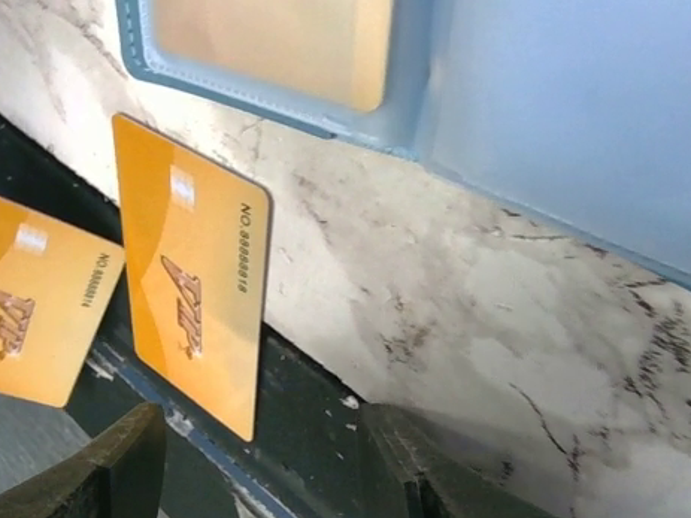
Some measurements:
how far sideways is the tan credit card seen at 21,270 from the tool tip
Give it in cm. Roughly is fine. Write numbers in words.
eight centimetres left

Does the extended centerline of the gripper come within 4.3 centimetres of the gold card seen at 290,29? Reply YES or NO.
NO

